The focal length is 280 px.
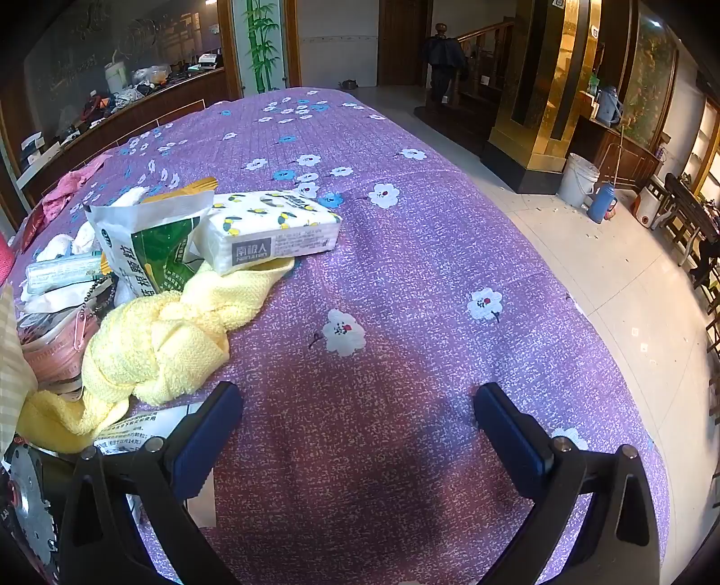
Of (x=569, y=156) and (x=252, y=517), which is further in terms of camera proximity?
(x=569, y=156)

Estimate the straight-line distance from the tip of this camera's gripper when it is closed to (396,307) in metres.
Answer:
0.040

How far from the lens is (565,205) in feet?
5.195

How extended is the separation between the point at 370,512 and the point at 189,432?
70mm

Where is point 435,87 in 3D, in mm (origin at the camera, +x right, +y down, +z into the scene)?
(832, -2362, 2252)

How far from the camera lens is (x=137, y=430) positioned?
7.7cm

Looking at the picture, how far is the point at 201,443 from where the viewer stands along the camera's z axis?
7.0cm

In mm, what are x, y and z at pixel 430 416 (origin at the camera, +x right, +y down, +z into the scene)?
(29, 46, 104)

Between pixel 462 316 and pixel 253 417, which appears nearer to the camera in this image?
pixel 253 417

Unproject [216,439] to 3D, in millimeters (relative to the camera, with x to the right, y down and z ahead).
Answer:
(-50, 48, 80)

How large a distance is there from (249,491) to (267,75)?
4.508 feet

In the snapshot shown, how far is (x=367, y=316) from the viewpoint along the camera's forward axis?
134 millimetres

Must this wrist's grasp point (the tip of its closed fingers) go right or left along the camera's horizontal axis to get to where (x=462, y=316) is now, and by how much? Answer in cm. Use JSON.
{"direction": "right", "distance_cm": 5.1}

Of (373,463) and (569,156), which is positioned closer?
(373,463)

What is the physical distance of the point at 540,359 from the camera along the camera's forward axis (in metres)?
0.113

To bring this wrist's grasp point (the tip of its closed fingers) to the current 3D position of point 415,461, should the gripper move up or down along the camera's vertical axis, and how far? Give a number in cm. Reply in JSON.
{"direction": "down", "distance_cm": 2.4}

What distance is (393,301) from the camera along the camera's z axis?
0.139m

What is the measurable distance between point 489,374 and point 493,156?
7.128 feet

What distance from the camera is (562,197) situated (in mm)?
1598

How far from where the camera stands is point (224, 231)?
0.340 feet

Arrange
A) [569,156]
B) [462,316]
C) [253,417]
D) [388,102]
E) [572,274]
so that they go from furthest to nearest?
[388,102], [569,156], [572,274], [462,316], [253,417]

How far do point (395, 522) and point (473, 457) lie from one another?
0.040 m

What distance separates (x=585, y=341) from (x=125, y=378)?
0.229 meters

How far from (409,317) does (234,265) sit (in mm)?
86

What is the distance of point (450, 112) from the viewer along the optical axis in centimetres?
220.5

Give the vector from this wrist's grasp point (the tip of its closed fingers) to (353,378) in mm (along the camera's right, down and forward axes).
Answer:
(-3, -5, -14)

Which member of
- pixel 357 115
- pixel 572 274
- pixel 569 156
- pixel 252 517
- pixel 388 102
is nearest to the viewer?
pixel 252 517
